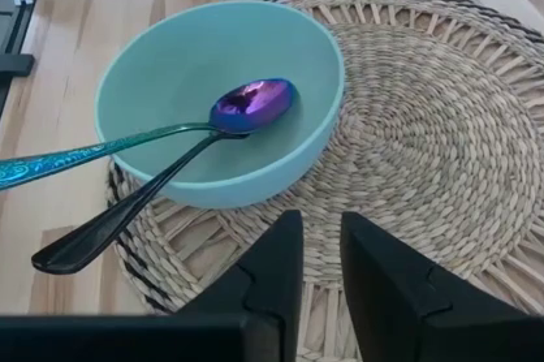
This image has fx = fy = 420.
Suppose the iridescent spoon near 249,102 is to be moved into the black utensil near 112,225's column of the photo. Is the needed shift toward the right?
Answer: no
Which way does the iridescent spoon near 249,102 slide in the picture if it's pulled toward the black utensil near 112,225, right or left?
Answer: left
Suppose you list the objects from nearest to farthest relative to the camera. Is the black utensil near 112,225 listed later than the iridescent spoon near 249,102?
Answer: no
Relative to the black utensil near 112,225, does the iridescent spoon near 249,102 belong to the background or the foreground of the shot?
Answer: the background
If fog creeps into the image from the bottom edge, which of the iridescent spoon near 249,102 or the black utensil near 112,225 is swallowed first?
Answer: the black utensil
